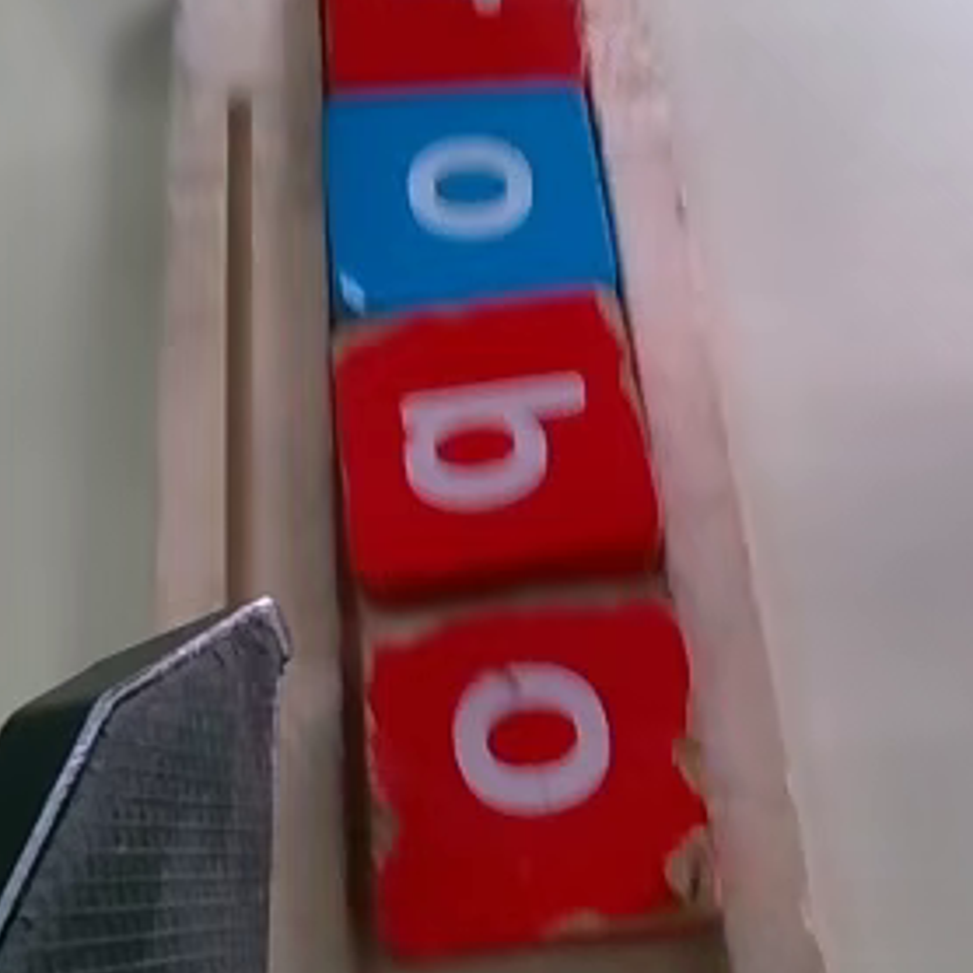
**How much is the width of the blue letter block @ x=463, y=197 in inches?**
I'd put it at 1.2 in.

